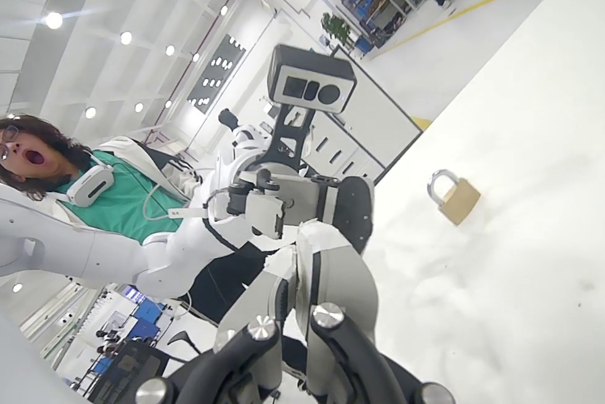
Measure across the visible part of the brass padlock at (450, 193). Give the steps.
Real size ≈ 4.2 cm
Edges: (438, 206), (465, 179)
Size in pixels = √((465 − 438)² + (206 − 179)²) = 38 px
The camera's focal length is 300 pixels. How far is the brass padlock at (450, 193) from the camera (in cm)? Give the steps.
Distance = focal length × real size ÷ size in pixels = 300 × 4.2 ÷ 38 = 33.2 cm
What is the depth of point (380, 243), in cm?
46.2
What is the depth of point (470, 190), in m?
0.336
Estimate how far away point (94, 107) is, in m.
4.861
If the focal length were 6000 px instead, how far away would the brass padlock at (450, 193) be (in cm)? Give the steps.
Distance = focal length × real size ÷ size in pixels = 6000 × 4.2 ÷ 38 = 663.2 cm
